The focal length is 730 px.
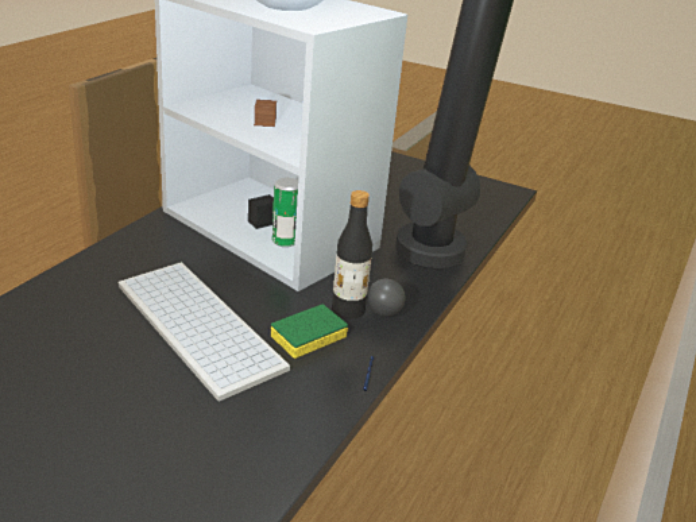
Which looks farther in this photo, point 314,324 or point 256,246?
point 256,246

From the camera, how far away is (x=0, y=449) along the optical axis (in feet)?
3.184

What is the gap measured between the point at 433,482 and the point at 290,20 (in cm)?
148.5

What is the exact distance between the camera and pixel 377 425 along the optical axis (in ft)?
7.747

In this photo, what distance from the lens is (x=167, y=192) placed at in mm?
1546

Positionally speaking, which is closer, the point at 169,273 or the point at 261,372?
the point at 261,372

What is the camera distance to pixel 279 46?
1.504m

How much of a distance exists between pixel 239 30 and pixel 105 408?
850 mm

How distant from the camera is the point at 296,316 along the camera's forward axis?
124.7cm

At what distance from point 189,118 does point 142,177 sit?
1523 millimetres

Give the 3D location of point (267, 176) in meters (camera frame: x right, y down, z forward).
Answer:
(-0.187, -0.197, 1.677)

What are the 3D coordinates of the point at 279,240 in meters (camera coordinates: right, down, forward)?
(-0.136, -0.040, 1.449)

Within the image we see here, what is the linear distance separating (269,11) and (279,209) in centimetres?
37.9

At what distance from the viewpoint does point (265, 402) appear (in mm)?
1100

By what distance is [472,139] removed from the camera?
4.450 feet

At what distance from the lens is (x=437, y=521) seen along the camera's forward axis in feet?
6.806

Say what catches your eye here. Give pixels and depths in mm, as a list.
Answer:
- block (261,211): 1496 mm

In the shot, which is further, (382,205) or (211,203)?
(211,203)
